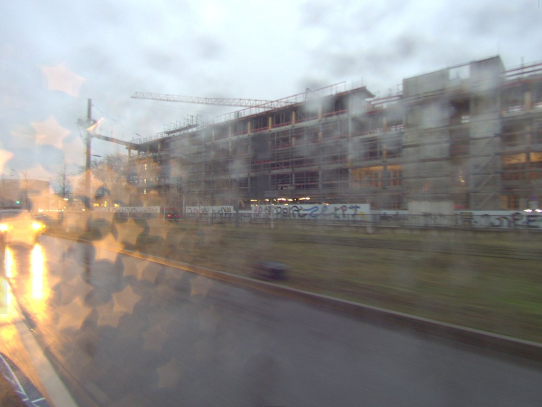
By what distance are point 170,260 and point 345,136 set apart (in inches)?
2124

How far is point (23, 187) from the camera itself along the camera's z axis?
34.8m

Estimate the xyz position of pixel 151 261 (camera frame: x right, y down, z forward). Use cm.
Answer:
(-352, 165, 1006)

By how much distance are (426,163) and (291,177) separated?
75.9ft

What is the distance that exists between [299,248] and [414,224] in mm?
25577

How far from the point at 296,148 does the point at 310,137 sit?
3903 mm

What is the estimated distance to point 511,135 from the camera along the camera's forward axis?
117 feet

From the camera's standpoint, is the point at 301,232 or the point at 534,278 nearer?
the point at 534,278

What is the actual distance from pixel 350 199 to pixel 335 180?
1450cm

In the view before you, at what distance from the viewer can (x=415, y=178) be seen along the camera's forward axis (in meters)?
43.9

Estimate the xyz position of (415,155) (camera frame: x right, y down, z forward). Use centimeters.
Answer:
(1908, -615, 4413)

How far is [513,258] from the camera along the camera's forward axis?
13088mm

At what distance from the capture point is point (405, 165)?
142 ft

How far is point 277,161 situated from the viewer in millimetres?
63973

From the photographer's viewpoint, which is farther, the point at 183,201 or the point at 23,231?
the point at 183,201

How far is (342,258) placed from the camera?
1222 cm

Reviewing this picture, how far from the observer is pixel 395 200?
177ft

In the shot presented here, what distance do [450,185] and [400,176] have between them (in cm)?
1266

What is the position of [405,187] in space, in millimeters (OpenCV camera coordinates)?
(18068, -2073, 44710)

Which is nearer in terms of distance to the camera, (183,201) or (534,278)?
(534,278)

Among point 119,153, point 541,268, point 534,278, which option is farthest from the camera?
point 119,153

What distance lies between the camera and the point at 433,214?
36730 mm

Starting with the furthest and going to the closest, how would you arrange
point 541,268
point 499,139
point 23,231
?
point 499,139 > point 23,231 > point 541,268
